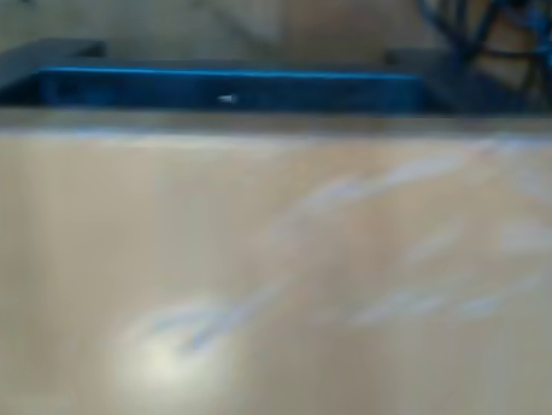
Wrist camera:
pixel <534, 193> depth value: 27.8 cm
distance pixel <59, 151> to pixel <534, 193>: 18.1 cm
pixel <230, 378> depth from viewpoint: 30.3 cm
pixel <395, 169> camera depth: 27.7 cm
